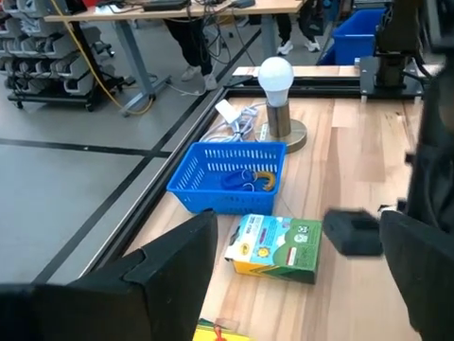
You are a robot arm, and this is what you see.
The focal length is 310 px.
<question>right or left: the box located at (272, 250) position relative to gripper in the photo?
Options: right | left</question>
<answer>left</answer>
<question>Relative to the blue bin located at (213, 159), where is the box located at (272, 250) along the camera's left/right, up/down and forward/back axes?
Options: right: 3.9 inches; up: 4.4 inches; back: 5.8 inches | left: 3.9 inches; down: 4.4 inches; back: 5.8 inches | right: 3.9 inches; down: 4.4 inches; back: 5.8 inches | left: 3.9 inches; up: 4.4 inches; back: 5.8 inches</question>
<answer>right: 3.9 inches; down: 4.4 inches; back: 5.8 inches</answer>
